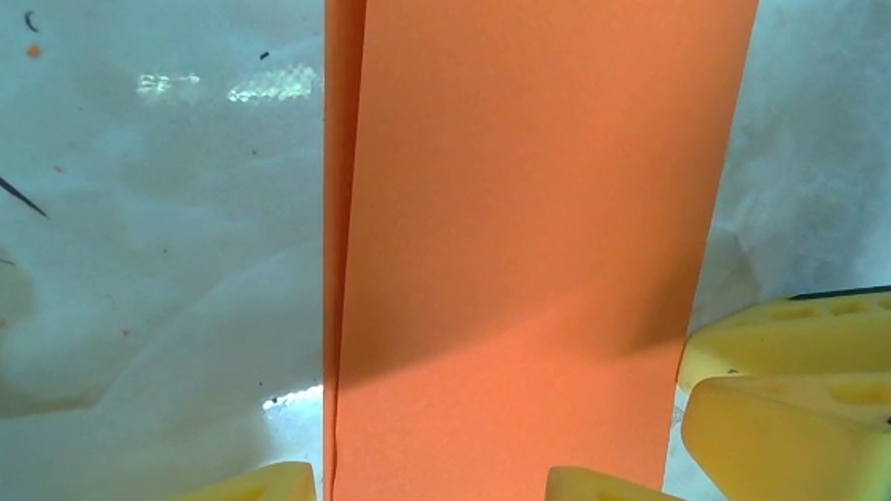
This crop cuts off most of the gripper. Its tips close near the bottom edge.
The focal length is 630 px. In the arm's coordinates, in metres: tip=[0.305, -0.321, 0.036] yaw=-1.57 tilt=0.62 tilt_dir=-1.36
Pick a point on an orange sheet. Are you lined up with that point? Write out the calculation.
Orange sheet: pixel (556, 34)
Going straight down, the gripper lands at: (365, 429)
Gap right in the picture: about 0.038 m
Gap up in the picture: about 0.066 m
Picture right, in the arm's axes = (cos(yaw), sin(yaw)) = (cos(-1.57), sin(-1.57)) = (0.001, -1.000)
Picture up, in the arm's axes = (-sin(yaw), cos(yaw)) = (1.000, 0.001)
Move = gap right * picture right + gap up * picture up = 0.038 * (0.001, -1.000) + 0.066 * (1.000, 0.001) = (0.066, -0.038) m
Target = tip + move = (0.305, -0.321) + (0.066, -0.038) = (0.371, -0.359) m
Length of the move = sqrt(0.066^2 + (-0.038)^2) = 0.076 m
Lined up (within 0.02 m)? 0.076 >= 0.02, so no
